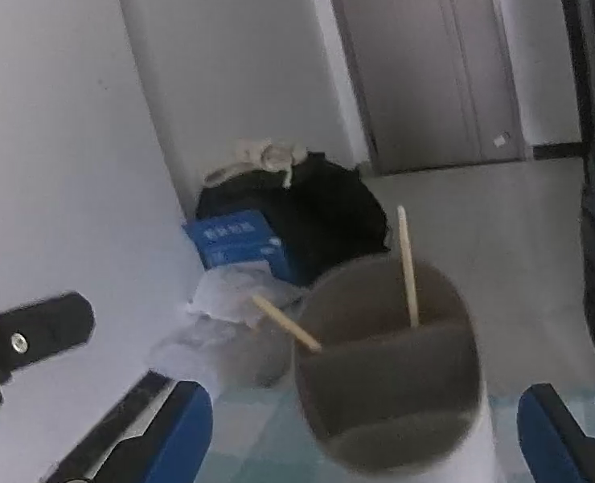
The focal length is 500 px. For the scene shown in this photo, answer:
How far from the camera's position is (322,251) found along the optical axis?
1446 mm

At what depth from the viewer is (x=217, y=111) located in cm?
170.5

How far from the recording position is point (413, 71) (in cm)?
241.9

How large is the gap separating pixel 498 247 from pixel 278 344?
0.82 meters

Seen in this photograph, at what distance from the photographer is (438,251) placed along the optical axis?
1.66 meters

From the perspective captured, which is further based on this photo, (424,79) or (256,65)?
(424,79)

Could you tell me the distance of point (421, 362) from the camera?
11.10 inches

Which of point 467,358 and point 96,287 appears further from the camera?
point 96,287

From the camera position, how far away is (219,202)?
58.03 inches

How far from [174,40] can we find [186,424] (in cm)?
162.3

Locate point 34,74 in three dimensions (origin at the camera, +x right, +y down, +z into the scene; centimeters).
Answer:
(-65.7, -40.7, 105.0)

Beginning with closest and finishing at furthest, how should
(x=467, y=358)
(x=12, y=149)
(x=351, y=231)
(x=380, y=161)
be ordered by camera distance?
(x=467, y=358), (x=12, y=149), (x=351, y=231), (x=380, y=161)

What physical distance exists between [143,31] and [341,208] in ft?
2.72

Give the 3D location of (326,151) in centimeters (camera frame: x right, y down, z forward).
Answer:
(14.0, -44.5, 242.6)

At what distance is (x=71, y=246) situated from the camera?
45.06 inches

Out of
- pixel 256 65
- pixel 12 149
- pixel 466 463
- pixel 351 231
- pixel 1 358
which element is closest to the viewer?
pixel 1 358

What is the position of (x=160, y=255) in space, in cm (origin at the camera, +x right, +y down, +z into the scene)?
(-39.8, 3.7, 140.0)

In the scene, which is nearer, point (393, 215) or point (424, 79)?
point (393, 215)

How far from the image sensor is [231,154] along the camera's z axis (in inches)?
65.64

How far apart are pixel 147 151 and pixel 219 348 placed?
600 mm

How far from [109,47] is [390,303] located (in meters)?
1.26

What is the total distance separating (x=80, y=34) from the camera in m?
1.16

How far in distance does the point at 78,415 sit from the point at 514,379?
3.407ft
